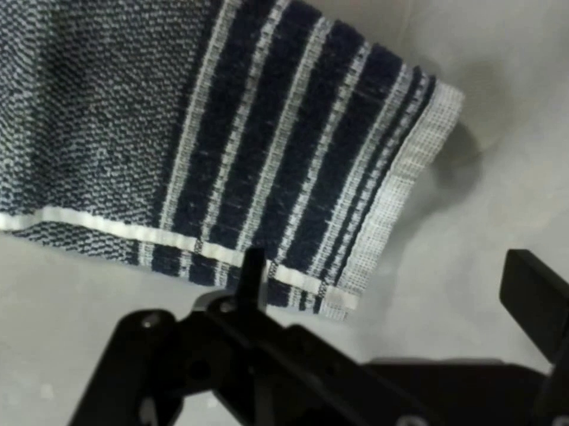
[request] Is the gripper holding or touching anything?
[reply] Possibly the cloth's edge; contact is unclear
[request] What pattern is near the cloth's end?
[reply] It has light stripes alternating with dark navy bands.
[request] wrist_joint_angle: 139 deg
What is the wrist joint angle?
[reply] 139 degrees
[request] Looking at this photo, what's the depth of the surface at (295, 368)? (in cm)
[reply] Roughly 8.5 centimeters.
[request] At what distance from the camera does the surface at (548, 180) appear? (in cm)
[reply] Somewhere near 22.2 centimeters.
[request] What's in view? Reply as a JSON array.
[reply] ["striped cloth", "black gripper", "pale surface"]
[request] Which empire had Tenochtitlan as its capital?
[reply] The Aztec Empire
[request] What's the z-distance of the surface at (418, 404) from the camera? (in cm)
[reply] The depth is 7.3 centimeters.
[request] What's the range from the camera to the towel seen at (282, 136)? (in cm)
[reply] 19.4 centimeters.
